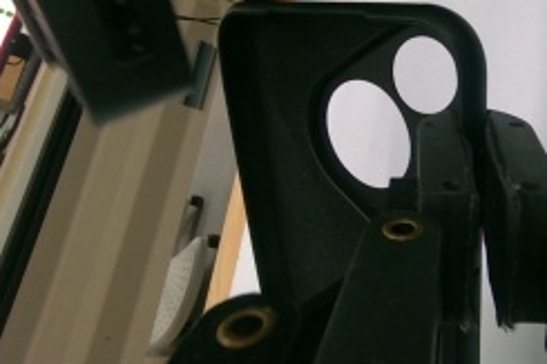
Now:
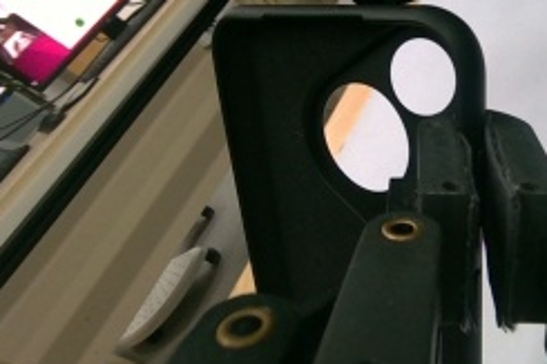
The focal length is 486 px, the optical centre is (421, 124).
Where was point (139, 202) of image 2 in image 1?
[117, 215]
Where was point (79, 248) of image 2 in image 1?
[73, 277]
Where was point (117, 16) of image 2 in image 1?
[21, 34]
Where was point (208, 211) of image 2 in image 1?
[197, 199]
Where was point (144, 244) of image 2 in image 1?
[137, 253]
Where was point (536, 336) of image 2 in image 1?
hidden
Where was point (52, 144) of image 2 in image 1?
[1, 186]
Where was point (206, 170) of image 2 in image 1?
[174, 164]
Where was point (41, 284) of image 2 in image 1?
[48, 321]
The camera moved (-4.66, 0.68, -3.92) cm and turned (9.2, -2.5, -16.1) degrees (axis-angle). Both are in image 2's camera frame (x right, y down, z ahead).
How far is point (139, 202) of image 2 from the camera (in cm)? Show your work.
Match in image 1: (117, 215)
Lens distortion: small
Corrected for the turn = (117, 215) rotated by (-9.2, 2.5, 16.1) degrees = (113, 207)
Shift in x = 113 - 139 = -26 px
Pixels from centre = 113 - 421 = -308 px
Depth = (focal length * move right - pixels from centre * move ahead) / shift = (486 * (-4.66) - (-308) * (-3.92)) / (-26) = (-2264.76 - 1207.36) / (-26) = -3472.12 / (-26) = 133.5 cm
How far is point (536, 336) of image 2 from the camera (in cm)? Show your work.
Match in image 1: hidden, so can't triangulate
Estimated depth ~ 26.5 cm
